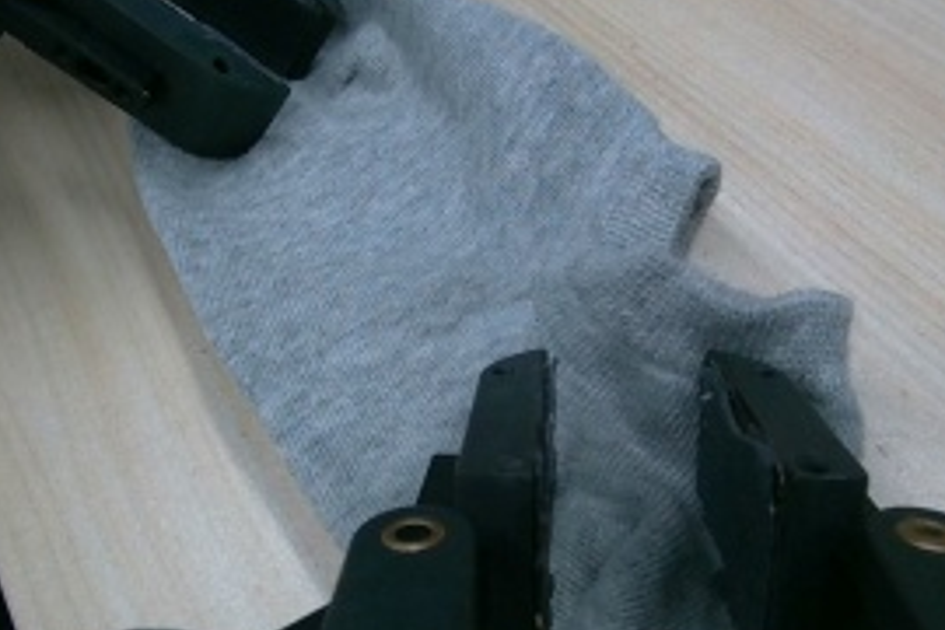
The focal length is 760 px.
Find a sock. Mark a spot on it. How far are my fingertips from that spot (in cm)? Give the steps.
Where the fingertips would meet: at (622, 411), depth ~ 11.2 cm
Sock: at (435, 211), depth ~ 12.8 cm
Forward = object depth - fingertip depth = 12.8 - 11.2 = 1.6 cm
Right of the fingertips ~ -3.0 cm
Down from the fingertips ~ -3.3 cm
Distance = sqrt(forward**2 + right**2 + down**2) = sqrt(1.6**2 + (-3.0)**2 + (-3.3)**2) = 4.7 cm
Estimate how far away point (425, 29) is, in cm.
13.9
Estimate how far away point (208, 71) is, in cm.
13.6
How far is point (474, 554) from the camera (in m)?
0.064
